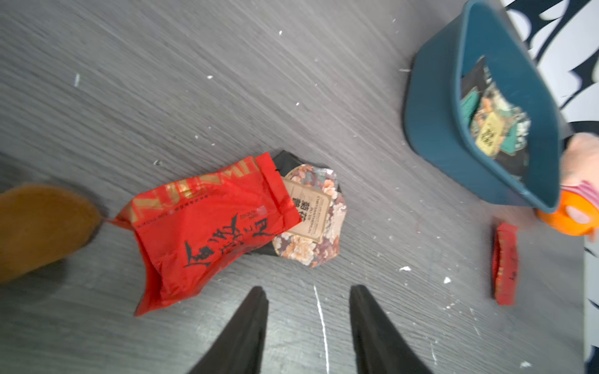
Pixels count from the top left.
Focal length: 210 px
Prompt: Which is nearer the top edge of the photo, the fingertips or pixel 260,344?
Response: the fingertips

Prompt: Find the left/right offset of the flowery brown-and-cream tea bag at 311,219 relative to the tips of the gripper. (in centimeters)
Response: right: 0.7 centimetres

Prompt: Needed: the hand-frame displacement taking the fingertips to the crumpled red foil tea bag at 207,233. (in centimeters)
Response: left: 5.2 centimetres, up: 1.3 centimetres, forward: 2.7 centimetres

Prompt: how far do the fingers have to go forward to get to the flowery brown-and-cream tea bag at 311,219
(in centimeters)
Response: 7.4 centimetres

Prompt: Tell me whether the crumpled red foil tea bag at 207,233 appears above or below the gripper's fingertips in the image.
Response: above

